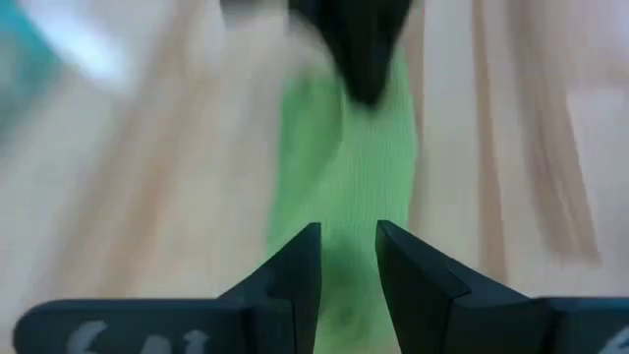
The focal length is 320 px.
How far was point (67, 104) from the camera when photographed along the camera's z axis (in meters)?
0.264

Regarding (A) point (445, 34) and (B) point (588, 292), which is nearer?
(B) point (588, 292)

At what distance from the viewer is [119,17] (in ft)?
0.989

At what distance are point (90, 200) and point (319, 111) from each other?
0.170m

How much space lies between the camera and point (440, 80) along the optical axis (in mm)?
211

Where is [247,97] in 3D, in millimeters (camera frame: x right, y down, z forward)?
(-51, -60, 233)

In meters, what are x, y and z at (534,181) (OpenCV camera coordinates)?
(0.119, 0.001, 0.173)

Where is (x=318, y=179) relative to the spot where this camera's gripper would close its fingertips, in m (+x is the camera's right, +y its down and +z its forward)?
(-0.009, -0.020, 0.085)

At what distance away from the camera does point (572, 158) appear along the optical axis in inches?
6.87

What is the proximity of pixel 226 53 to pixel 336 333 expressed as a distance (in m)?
0.220

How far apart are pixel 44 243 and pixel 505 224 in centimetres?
28.6

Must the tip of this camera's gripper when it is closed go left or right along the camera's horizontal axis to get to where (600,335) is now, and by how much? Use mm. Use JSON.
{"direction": "right", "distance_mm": 22}

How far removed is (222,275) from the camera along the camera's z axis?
0.182 meters

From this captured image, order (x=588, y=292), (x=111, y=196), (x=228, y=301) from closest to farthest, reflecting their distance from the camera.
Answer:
1. (x=228, y=301)
2. (x=588, y=292)
3. (x=111, y=196)

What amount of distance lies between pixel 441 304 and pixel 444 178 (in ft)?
0.441

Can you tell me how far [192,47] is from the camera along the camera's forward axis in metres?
0.265

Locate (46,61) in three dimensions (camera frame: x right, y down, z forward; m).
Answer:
(-0.252, -0.111, 0.293)

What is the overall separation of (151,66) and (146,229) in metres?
0.145

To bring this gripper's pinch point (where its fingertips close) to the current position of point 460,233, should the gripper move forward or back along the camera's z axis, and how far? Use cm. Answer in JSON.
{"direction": "forward", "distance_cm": 5.9}

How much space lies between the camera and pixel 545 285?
0.152 m

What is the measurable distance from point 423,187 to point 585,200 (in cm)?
8.2

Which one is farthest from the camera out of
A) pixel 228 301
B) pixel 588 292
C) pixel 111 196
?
pixel 111 196

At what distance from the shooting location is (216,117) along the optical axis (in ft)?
0.755

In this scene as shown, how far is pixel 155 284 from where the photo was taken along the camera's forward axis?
0.615ft

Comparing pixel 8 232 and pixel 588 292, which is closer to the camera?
pixel 588 292

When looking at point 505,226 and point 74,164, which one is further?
point 74,164

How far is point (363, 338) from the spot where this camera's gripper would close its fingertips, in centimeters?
7.5
